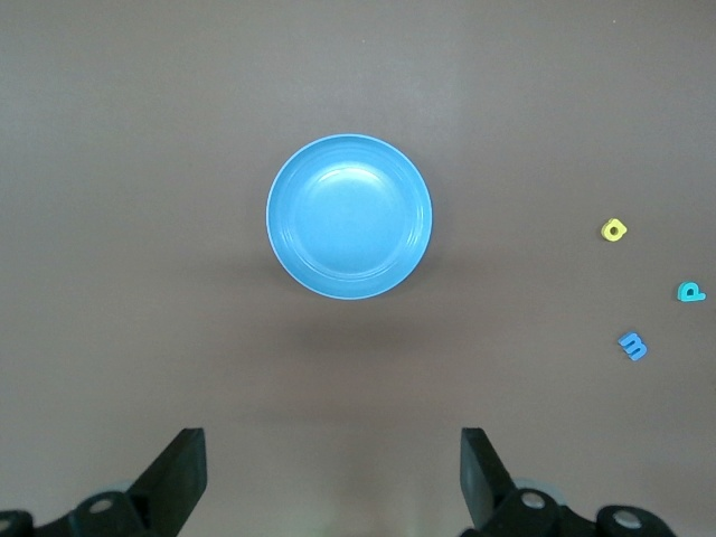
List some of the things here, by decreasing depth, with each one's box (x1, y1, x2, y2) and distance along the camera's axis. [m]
1. blue letter: [619, 332, 648, 361]; 0.576 m
2. blue letter: [677, 282, 706, 302]; 0.559 m
3. yellow letter: [601, 218, 628, 242]; 0.543 m
4. blue plate: [266, 134, 432, 300]; 0.535 m

